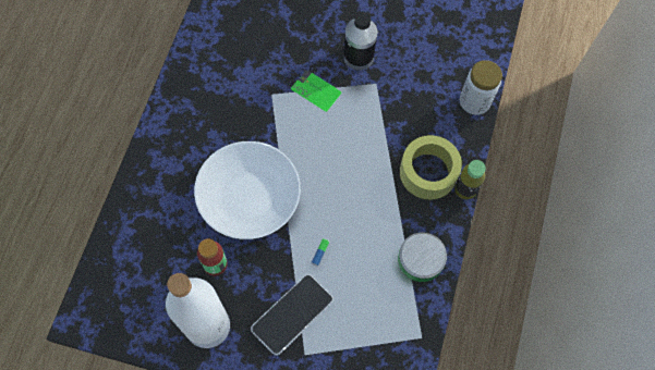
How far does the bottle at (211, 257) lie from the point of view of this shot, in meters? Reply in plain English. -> Roughly 1.25m from the viewpoint.
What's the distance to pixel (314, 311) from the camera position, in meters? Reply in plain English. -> About 1.30m from the camera.
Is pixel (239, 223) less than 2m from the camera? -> Yes.
